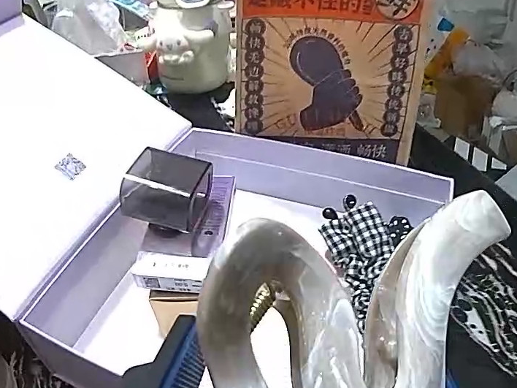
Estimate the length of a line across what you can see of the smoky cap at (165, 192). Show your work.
True span ~ 4.6 cm
Edge pixels: (156, 227), (176, 152)
Span in pixels = sqrt((176 - 156)**2 + (227 - 152)**2) = 78 px
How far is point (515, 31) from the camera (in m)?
1.93
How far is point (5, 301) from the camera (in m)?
0.21
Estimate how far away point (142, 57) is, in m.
0.39
